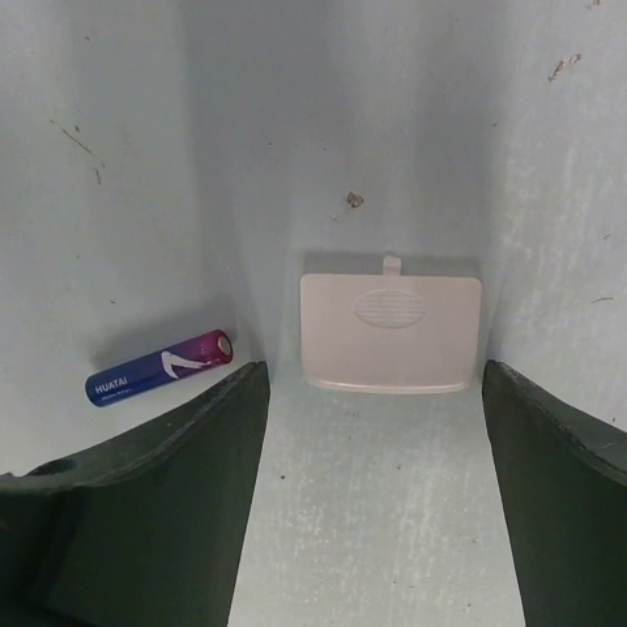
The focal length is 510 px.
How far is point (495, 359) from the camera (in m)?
0.148
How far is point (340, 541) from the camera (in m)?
0.181
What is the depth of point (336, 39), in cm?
11.6
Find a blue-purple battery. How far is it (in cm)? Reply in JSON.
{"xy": [160, 367], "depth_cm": 14.1}
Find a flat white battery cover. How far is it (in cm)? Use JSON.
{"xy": [389, 331], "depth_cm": 14.6}
